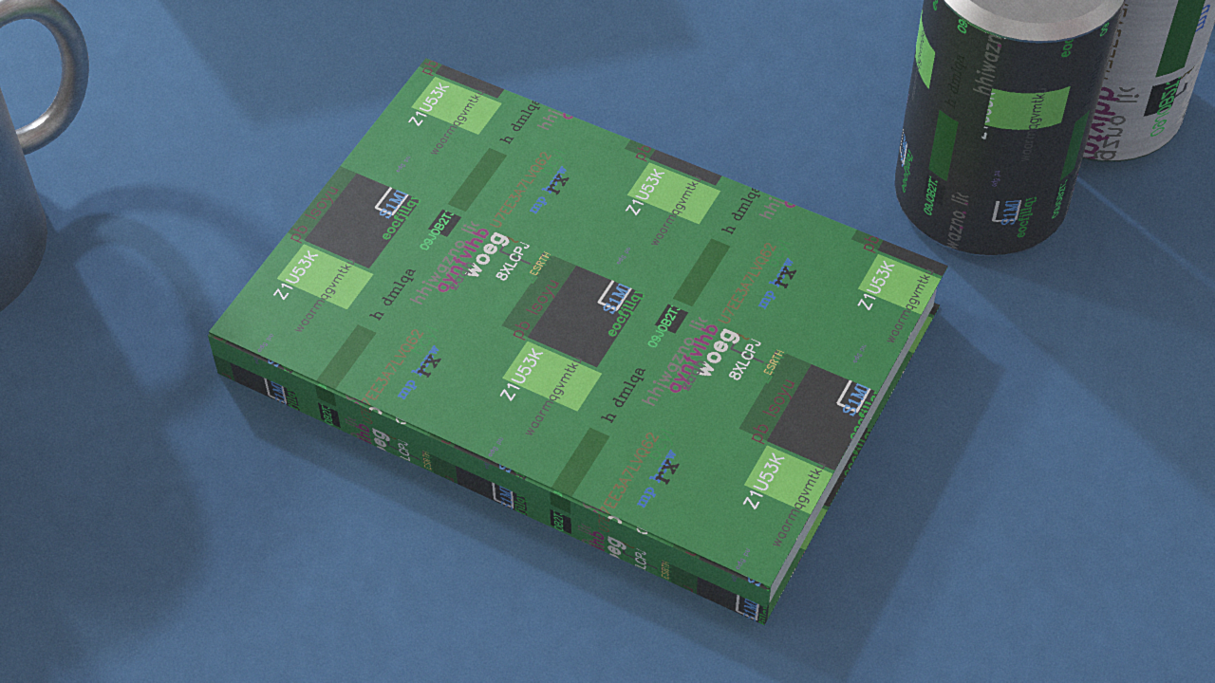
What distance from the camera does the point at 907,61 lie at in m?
0.843

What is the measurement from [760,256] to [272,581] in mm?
206

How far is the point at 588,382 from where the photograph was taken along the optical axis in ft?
2.373

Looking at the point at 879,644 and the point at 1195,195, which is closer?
the point at 879,644

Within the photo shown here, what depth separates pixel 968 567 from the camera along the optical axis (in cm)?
70.8

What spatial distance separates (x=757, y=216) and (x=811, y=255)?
26 millimetres

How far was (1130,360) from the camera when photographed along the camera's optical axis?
2.485 ft

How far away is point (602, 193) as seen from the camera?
77.3 cm

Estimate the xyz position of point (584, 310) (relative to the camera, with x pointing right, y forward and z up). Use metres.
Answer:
(-0.008, 0.741, 0.011)

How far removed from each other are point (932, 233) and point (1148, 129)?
0.093m

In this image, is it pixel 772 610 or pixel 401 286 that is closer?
pixel 772 610

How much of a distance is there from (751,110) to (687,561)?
0.216m

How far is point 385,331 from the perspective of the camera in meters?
0.736

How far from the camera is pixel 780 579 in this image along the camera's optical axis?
701 millimetres

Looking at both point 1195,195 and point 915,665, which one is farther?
point 1195,195

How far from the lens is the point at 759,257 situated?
75.5cm

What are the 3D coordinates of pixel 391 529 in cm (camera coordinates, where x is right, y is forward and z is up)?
(-7.3, 71.8, -6.4)

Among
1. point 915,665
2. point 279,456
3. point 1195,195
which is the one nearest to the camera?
point 915,665

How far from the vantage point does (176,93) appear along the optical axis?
2.740ft

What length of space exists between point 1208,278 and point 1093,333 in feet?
0.171

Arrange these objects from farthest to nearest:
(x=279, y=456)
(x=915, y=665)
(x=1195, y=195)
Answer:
(x=1195, y=195), (x=279, y=456), (x=915, y=665)

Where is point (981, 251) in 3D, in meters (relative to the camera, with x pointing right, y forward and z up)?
(0.138, 0.778, 0.033)
